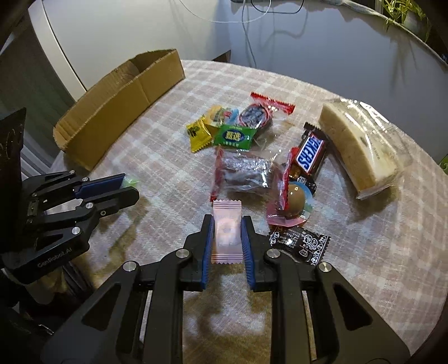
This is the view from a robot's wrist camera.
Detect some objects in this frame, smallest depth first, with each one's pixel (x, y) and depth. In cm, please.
- black candy wrapper: [306, 246]; 11.7 cm
- packaged bread slice: [358, 133]; 12.4 cm
- brown round lollipop: [296, 198]; 13.3 cm
- clear red snack package: [236, 170]; 13.7 cm
- green candy packet: [128, 180]; 14.6 cm
- Snickers bar: [307, 158]; 14.7 cm
- green candy packet: [237, 137]; 16.3 cm
- clear red snack package: [267, 115]; 16.6 cm
- cardboard box: [86, 131]; 17.1 cm
- yellow candy packet: [200, 136]; 19.2 cm

